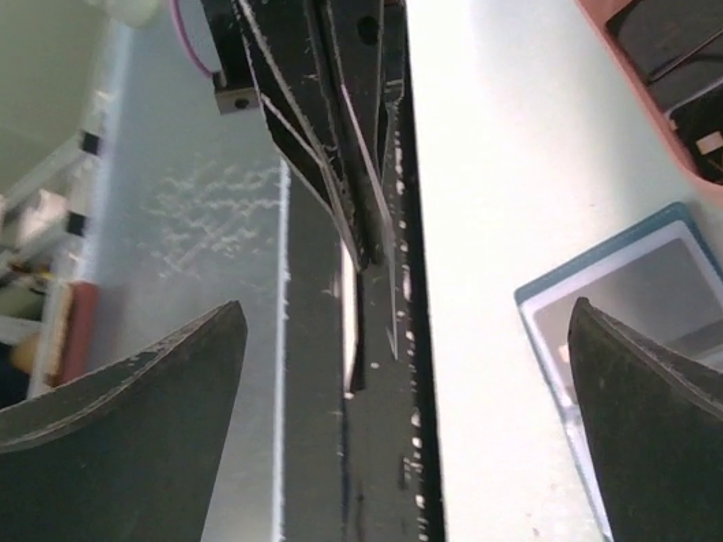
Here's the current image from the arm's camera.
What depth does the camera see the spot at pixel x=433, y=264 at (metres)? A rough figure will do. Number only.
0.39
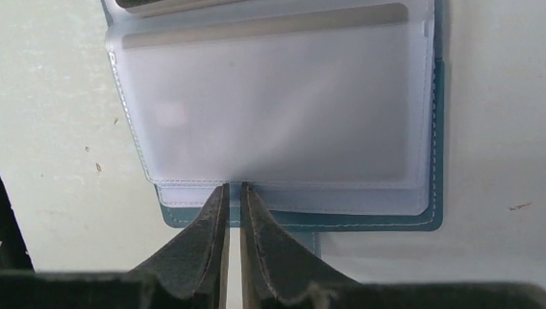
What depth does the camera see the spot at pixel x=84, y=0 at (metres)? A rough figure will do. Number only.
0.14
